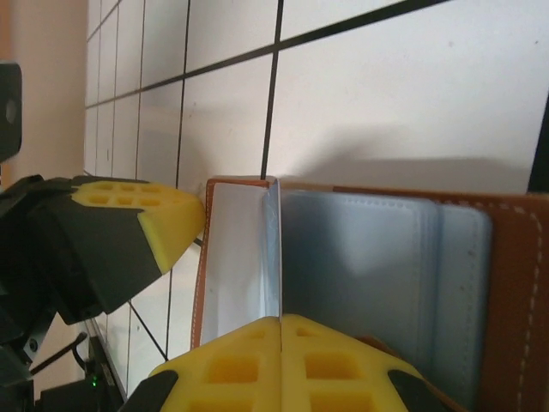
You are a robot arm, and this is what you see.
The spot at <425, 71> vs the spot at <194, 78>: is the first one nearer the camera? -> Yep
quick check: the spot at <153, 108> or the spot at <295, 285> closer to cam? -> The spot at <295, 285>
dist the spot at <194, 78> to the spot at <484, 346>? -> Approx. 19.8 cm
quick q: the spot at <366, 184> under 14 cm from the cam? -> Yep
